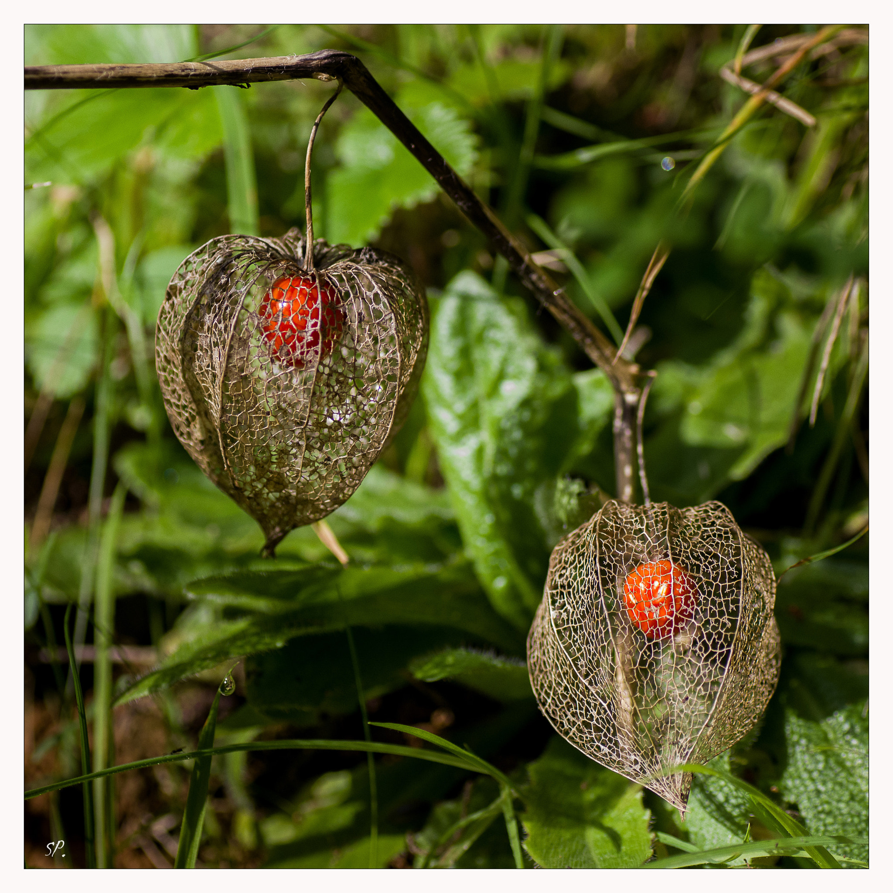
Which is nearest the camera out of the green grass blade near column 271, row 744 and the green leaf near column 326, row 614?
the green grass blade
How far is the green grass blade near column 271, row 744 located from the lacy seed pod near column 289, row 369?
approximately 2.4in
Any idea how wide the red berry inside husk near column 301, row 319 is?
approximately 0.5in
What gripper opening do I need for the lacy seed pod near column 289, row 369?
approximately 1.6in
